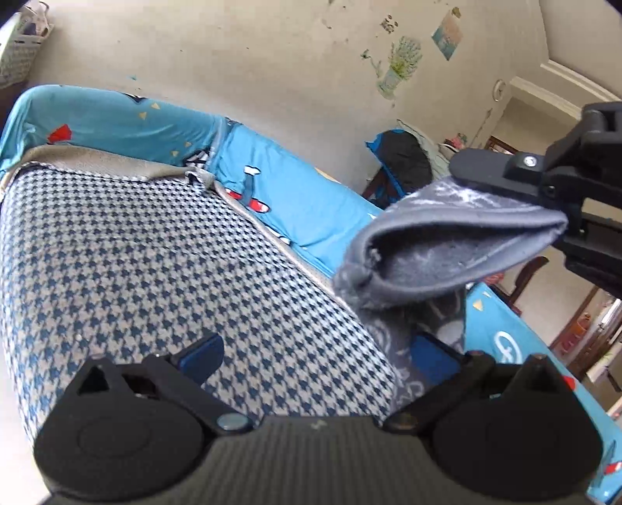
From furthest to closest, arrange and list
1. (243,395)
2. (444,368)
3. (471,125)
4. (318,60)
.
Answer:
(471,125) → (318,60) → (243,395) → (444,368)

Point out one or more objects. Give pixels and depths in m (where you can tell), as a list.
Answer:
- gray garment (447, 241)
- sofa seat (156, 253): 0.391 m

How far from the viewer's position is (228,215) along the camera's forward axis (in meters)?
0.614

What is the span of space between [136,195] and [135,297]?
0.265 metres

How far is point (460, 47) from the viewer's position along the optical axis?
1.493 meters

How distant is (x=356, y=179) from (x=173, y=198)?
147.2cm

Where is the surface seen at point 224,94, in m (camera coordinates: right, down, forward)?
(-0.393, -0.730, 1.018)

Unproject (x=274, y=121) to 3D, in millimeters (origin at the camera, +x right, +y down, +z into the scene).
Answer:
(-206, -696, 1243)

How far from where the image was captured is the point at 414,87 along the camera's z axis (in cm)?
157.1

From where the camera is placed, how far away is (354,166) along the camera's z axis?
1748 mm

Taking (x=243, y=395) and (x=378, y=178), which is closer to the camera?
(x=243, y=395)

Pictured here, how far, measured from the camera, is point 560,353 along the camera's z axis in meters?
2.902

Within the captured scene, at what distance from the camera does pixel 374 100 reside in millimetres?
1485

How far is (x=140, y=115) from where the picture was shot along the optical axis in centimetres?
49.4

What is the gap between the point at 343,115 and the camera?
4.734 feet

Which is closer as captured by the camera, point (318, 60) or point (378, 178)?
point (318, 60)

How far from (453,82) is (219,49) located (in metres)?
1.768

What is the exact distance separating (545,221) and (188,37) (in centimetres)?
123.1
